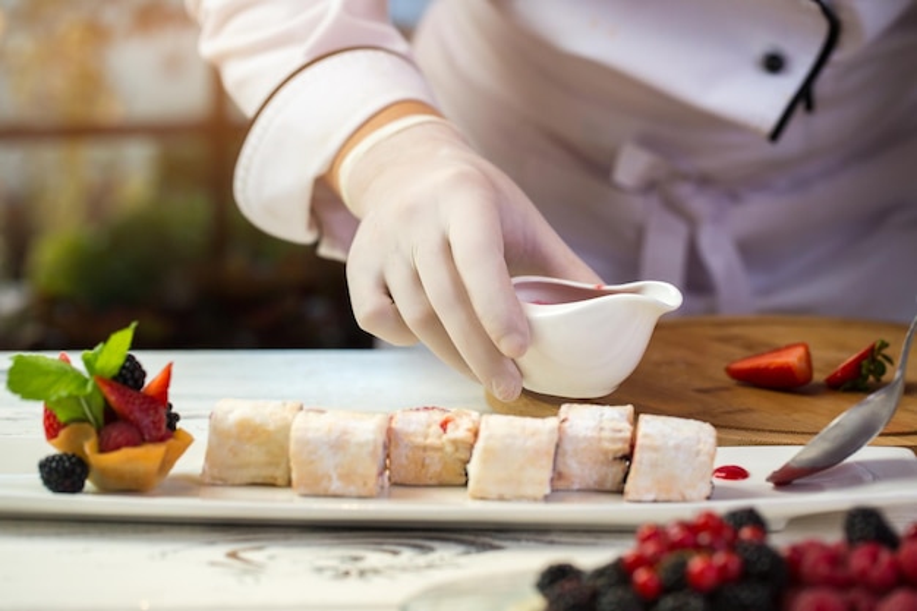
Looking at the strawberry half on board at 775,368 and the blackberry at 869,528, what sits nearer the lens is the blackberry.
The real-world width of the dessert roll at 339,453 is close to 1.6 inches.
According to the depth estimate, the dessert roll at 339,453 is 31.1 inches from the camera.
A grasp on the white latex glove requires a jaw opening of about 4.0 inches.
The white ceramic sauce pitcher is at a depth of 33.7 inches.
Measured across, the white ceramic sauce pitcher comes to 2.2 inches.
